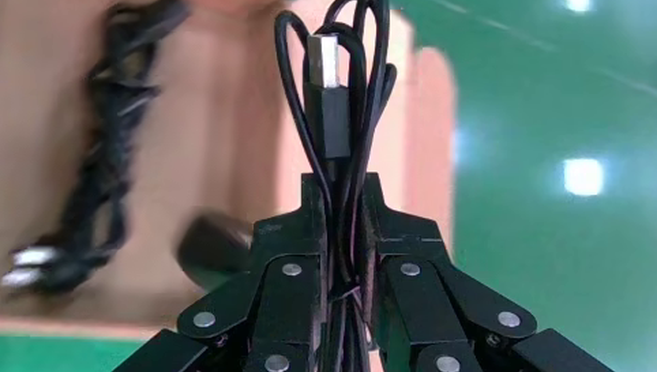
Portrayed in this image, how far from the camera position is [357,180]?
0.142 meters

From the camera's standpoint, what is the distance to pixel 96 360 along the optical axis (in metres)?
0.359

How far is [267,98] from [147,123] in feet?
0.280

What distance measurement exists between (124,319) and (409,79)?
330mm

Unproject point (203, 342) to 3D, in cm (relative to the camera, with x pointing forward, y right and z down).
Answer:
(9.6, -2.0, 2.6)

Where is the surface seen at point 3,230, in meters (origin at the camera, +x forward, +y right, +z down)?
(0.336, -0.189, 0.026)

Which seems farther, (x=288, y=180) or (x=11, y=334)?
(x=288, y=180)

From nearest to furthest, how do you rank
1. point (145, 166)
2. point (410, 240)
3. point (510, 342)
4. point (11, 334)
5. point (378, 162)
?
point (510, 342) → point (410, 240) → point (11, 334) → point (145, 166) → point (378, 162)

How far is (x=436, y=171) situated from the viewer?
1.849 ft

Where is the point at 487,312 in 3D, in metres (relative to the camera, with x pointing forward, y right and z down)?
(0.104, 0.027, 0.022)

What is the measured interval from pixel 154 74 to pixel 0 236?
5.66 inches

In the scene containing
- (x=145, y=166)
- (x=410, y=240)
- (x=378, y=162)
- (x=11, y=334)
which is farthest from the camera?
(x=378, y=162)

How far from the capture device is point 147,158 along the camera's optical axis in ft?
1.298

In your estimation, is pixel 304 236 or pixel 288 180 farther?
pixel 288 180

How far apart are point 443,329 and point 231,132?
357 mm

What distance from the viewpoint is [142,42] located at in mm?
378

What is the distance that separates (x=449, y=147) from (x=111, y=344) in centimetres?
35.8

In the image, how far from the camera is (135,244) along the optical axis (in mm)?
384

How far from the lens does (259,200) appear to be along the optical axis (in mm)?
410

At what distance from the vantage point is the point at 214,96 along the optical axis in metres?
0.432

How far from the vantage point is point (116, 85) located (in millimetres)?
370

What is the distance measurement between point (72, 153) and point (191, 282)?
0.115 m
